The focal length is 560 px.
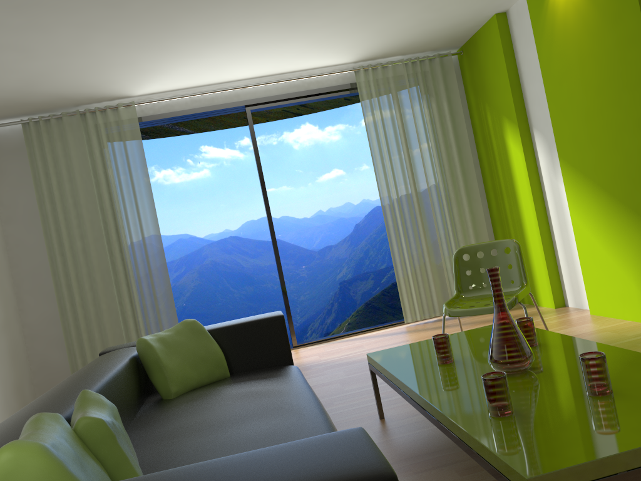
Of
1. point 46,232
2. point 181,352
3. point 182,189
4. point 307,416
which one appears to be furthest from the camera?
point 182,189

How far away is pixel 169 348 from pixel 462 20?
381 cm

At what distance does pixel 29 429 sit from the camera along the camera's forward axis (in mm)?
1245

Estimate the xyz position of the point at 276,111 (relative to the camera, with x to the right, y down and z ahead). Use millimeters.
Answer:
(-930, -2724, 11698)

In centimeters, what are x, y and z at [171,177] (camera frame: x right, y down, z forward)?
(-302, -127, 1122)

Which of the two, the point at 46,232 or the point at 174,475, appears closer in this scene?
the point at 174,475

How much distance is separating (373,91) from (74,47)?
109 inches

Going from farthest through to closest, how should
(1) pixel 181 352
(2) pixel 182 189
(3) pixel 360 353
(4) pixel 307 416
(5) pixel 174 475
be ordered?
1. (2) pixel 182 189
2. (3) pixel 360 353
3. (1) pixel 181 352
4. (4) pixel 307 416
5. (5) pixel 174 475

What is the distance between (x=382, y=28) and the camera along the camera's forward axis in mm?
4675

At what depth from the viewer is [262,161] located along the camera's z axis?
458 inches

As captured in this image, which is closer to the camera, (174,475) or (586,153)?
(174,475)

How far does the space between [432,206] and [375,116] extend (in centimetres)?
106

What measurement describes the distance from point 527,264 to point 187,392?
11.8 feet

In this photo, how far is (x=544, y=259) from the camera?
486 cm

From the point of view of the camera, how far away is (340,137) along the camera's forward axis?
11660mm

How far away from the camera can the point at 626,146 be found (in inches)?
142

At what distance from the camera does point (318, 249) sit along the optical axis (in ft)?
38.4

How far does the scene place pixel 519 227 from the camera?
517 cm

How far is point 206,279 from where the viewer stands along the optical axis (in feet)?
37.1

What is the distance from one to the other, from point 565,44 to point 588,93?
422 mm

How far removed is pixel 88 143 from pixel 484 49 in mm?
3774

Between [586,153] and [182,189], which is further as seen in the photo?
[182,189]

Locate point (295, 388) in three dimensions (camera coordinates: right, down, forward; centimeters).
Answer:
(-11, 65, 245)
